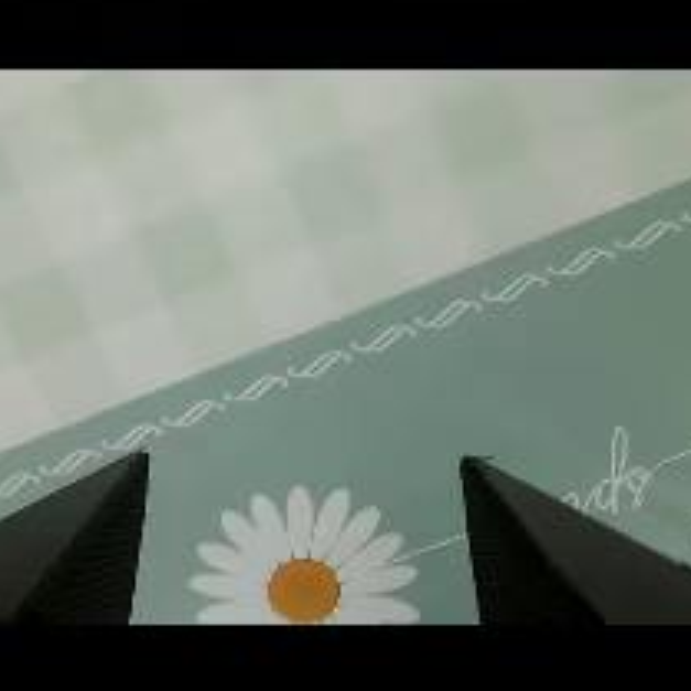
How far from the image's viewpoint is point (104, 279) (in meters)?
0.387

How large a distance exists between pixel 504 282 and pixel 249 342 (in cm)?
12.9

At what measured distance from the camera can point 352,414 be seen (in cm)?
40.2

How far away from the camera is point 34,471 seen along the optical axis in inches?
15.75

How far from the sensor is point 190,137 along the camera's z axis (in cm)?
37.8

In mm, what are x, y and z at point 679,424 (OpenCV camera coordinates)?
(169, 40, 409)

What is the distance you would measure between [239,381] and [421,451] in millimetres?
99

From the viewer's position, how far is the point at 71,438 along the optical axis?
0.398 meters

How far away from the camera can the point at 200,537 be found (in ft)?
1.340

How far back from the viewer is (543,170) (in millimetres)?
388

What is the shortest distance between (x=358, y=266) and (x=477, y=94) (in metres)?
0.099

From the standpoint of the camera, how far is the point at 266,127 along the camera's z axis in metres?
0.379

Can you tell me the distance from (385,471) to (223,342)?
0.346 feet

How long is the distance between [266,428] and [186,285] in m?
0.082

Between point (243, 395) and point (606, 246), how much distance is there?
0.636ft

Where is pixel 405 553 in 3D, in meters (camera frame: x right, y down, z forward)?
(0.031, 0.109, 0.414)

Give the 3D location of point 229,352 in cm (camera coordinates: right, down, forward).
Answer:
(-5.8, 0.3, 39.5)

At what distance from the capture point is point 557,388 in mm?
404
